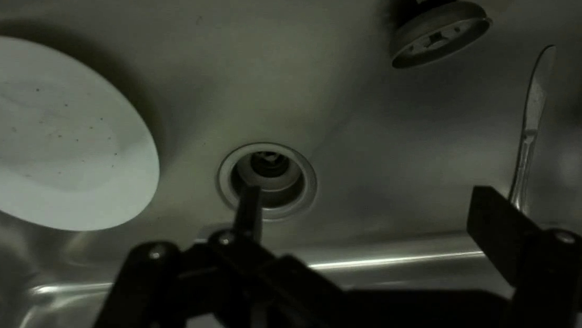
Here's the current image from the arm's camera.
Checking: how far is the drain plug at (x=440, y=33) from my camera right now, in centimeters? It's about 31.2 centimeters away.
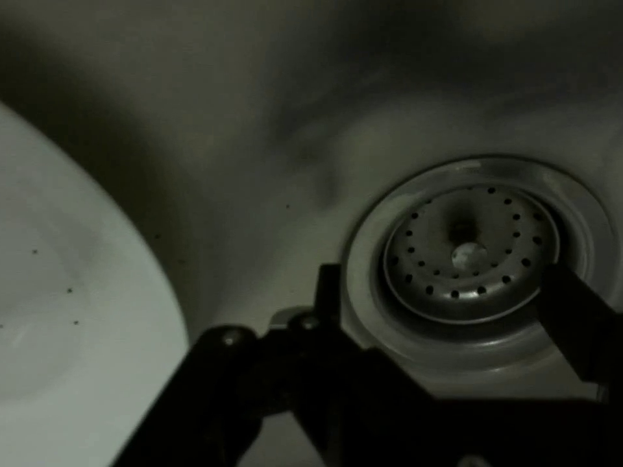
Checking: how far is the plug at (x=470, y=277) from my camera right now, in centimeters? It's about 20.7 centimeters away.
